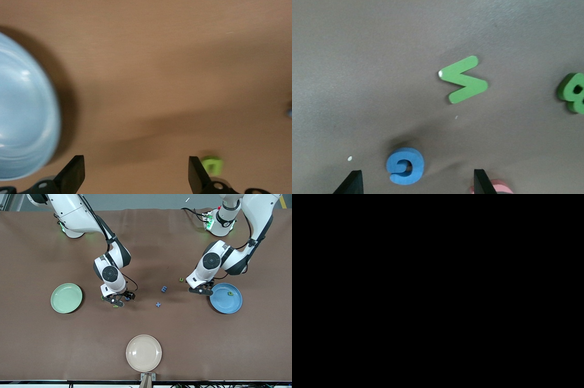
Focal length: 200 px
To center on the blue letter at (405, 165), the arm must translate left.
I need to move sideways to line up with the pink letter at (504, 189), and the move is 7.3 cm right.
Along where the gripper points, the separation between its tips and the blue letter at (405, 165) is 0.6 cm.
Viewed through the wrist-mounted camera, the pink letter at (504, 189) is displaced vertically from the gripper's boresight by 1.6 cm down.
